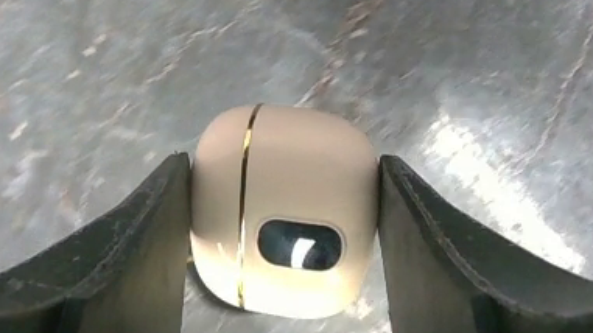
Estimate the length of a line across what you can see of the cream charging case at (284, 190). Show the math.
Actual size ~ 5.0 cm
Opposite edges: (284, 108), (284, 315)
Size in the image = 315 - 108 = 207 px
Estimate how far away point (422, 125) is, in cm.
18.4
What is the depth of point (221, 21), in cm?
19.8
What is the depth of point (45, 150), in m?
0.25
